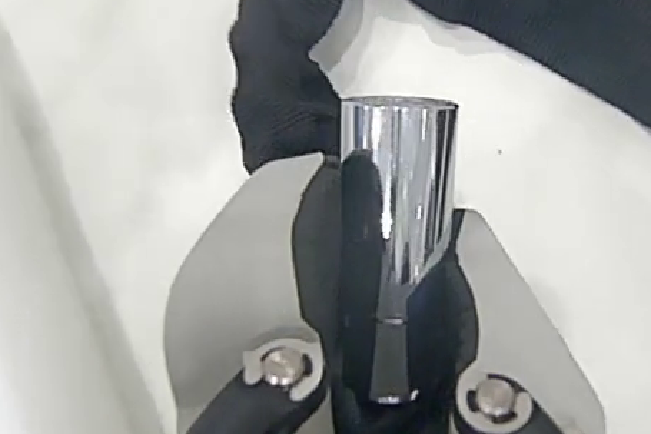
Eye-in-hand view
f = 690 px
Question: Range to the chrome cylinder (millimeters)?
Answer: 112 millimetres

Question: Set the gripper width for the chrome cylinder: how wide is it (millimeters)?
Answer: 17 millimetres

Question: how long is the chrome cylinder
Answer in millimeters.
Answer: 49 millimetres

